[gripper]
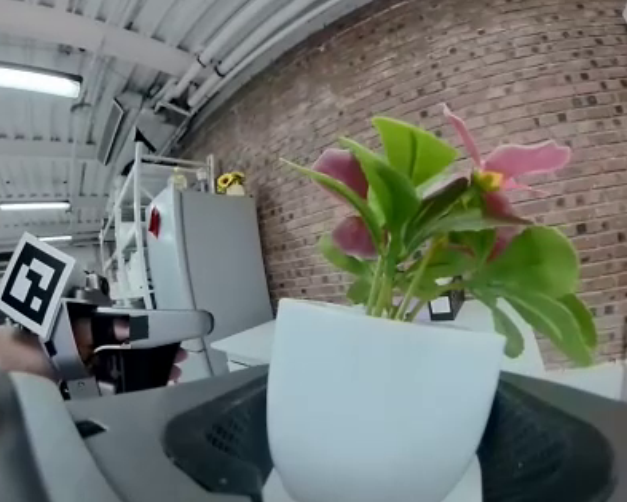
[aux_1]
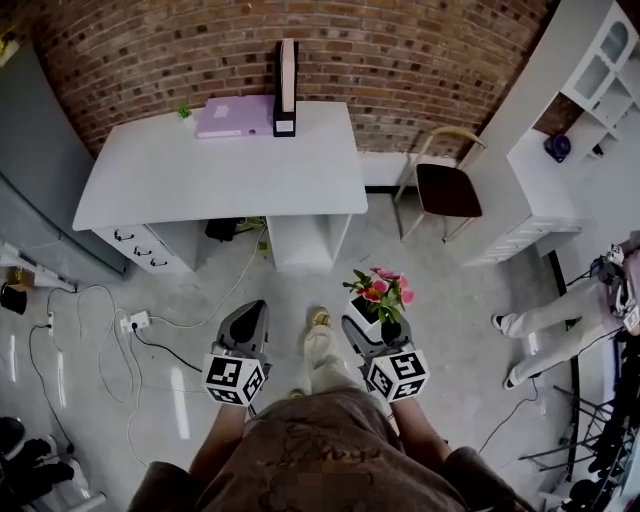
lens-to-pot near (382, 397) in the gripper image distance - 6.0 cm
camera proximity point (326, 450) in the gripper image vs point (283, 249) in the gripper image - Point (326, 450) in the gripper image
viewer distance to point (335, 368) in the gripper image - 6.5 cm
